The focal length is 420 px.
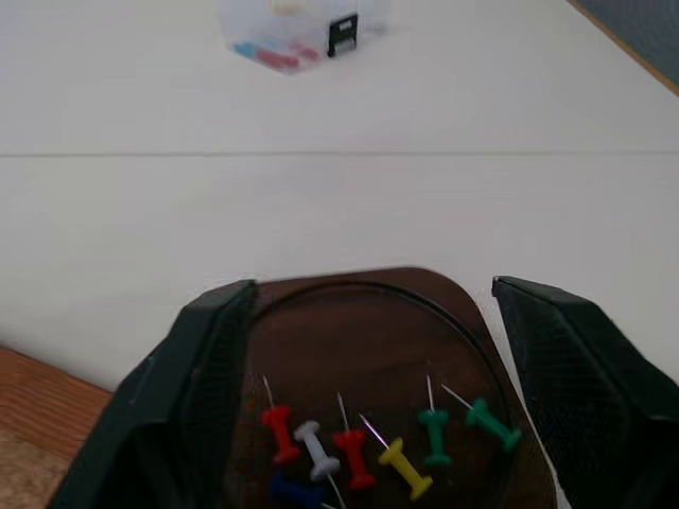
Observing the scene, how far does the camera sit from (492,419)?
0.13 meters

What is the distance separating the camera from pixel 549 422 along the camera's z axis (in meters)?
0.08

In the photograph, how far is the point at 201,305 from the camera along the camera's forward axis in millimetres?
78

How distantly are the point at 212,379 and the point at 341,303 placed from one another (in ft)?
0.28

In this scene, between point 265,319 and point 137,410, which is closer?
point 137,410

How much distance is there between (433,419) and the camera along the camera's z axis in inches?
5.20

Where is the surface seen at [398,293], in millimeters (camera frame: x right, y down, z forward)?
(24, 15, 156)

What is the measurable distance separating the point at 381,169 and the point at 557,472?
17.1 centimetres

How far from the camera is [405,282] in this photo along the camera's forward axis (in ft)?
0.52

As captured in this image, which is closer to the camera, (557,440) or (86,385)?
(557,440)

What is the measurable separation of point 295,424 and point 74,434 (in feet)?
0.20

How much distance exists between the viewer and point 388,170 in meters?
0.22

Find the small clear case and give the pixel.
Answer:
[293,25]

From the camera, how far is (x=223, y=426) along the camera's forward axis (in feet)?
0.24

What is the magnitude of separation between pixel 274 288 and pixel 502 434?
90 millimetres

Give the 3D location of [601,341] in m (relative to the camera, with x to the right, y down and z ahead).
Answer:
(0.043, 0.014, 0.066)

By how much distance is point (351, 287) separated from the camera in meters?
0.16

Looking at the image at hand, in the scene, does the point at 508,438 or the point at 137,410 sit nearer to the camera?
the point at 137,410
